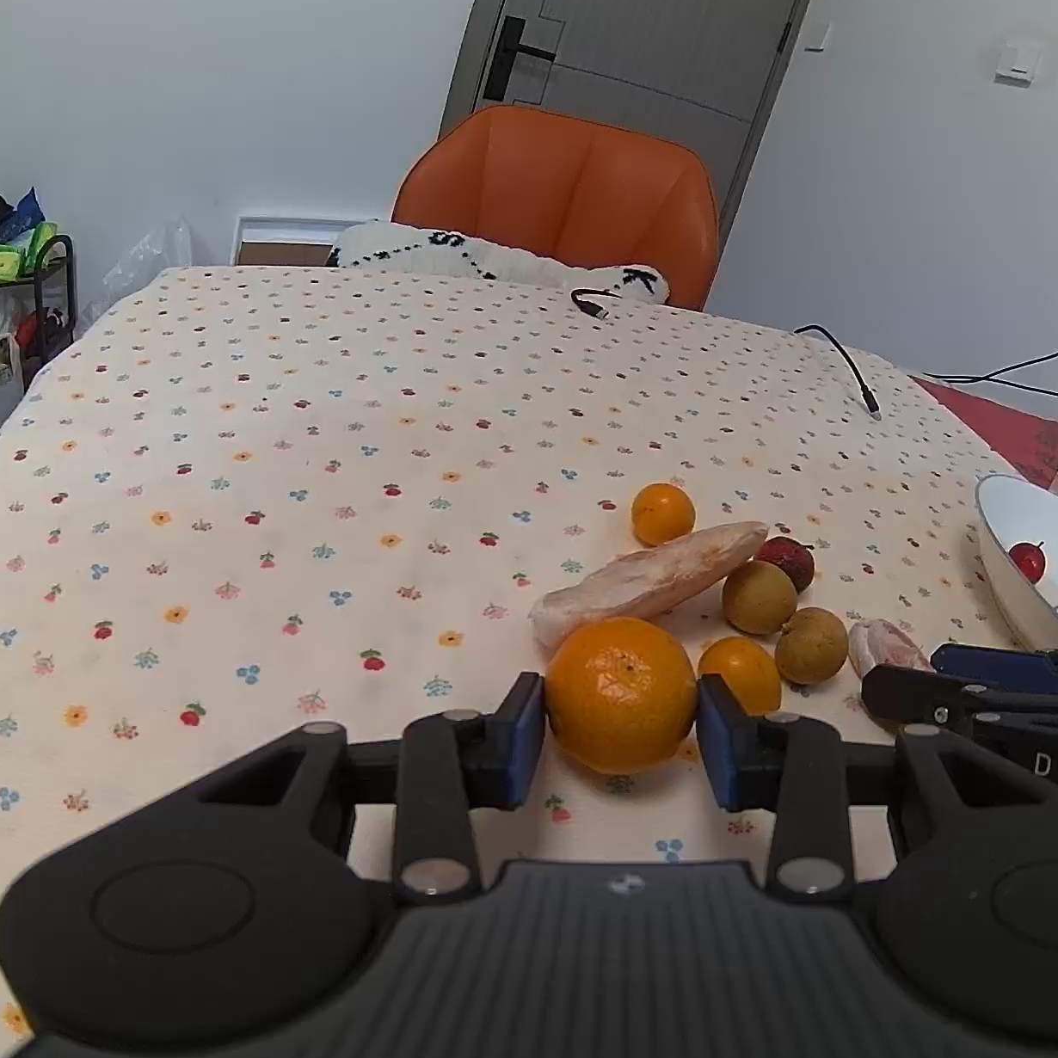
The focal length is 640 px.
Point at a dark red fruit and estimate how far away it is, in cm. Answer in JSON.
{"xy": [786, 554], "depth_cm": 24.5}
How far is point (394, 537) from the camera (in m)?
0.218
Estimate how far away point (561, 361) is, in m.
0.386
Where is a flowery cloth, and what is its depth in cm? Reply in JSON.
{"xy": [279, 500], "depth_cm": 21.4}
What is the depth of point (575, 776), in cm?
16.3
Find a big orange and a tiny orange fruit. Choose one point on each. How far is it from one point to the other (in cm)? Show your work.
Big orange: pixel (619, 682), depth ≈ 14.0 cm
Tiny orange fruit: pixel (662, 511), depth ≈ 24.6 cm
Difference across the image ≈ 4.5 cm
Depth difference = 24.6 − 14.0 = 10.6 cm
Distance = √(difference across the image² + depth difference²) = √(4.5² + 10.6²) = 11.5 cm
